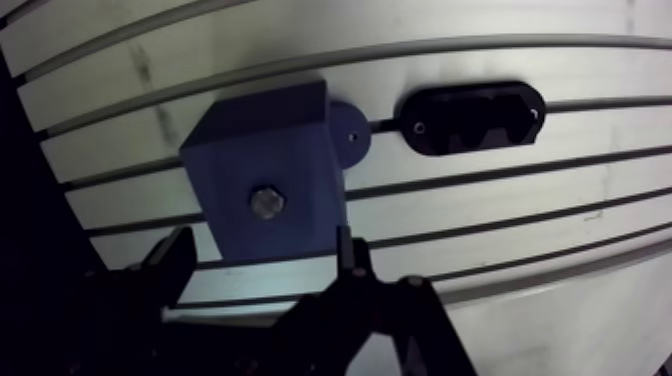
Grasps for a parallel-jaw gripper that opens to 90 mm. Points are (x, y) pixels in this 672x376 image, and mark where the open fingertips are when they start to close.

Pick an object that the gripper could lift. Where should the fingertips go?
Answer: [[474, 157], [478, 68]]

